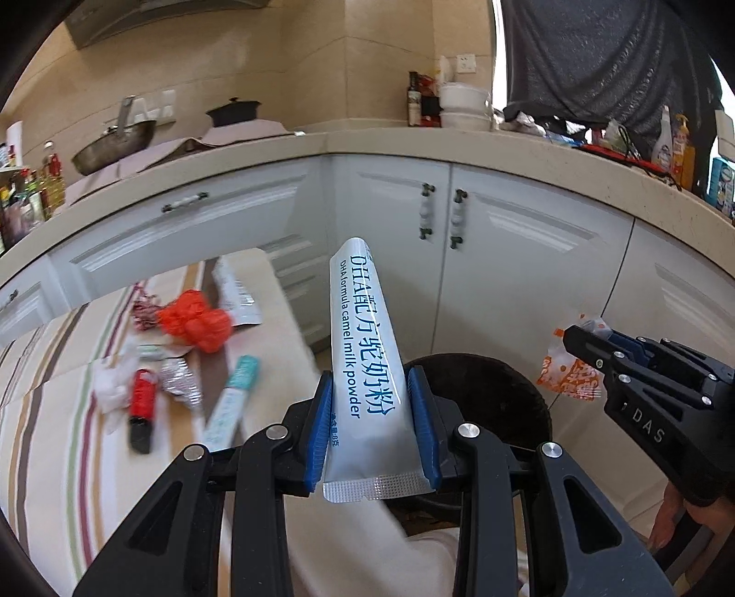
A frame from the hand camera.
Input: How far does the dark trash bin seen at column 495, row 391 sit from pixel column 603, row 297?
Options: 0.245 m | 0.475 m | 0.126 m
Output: 0.245 m
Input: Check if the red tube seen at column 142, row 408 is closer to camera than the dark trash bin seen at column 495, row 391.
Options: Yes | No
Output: Yes
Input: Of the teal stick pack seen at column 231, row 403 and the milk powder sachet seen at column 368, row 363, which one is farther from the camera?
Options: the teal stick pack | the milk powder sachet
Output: the teal stick pack
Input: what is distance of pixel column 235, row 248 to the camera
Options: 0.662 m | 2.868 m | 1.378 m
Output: 0.662 m
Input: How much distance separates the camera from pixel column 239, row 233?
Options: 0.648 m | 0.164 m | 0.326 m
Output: 0.648 m
